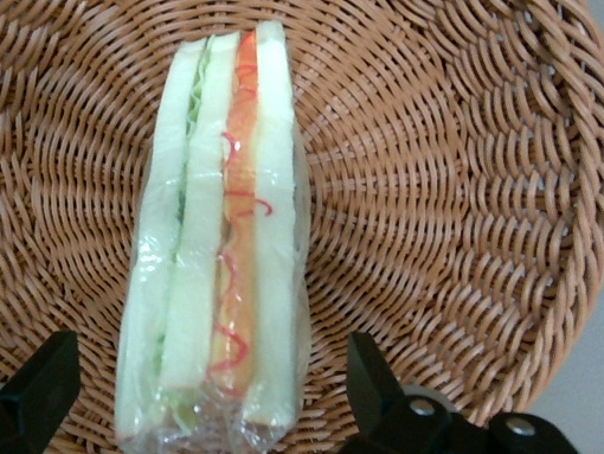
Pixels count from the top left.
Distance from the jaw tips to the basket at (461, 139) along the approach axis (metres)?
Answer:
0.058 m
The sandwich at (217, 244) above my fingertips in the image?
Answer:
Yes
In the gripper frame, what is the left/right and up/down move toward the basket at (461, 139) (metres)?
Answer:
Right: 0.109 m / up: 0.068 m
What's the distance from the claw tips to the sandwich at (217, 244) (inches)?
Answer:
1.8 in
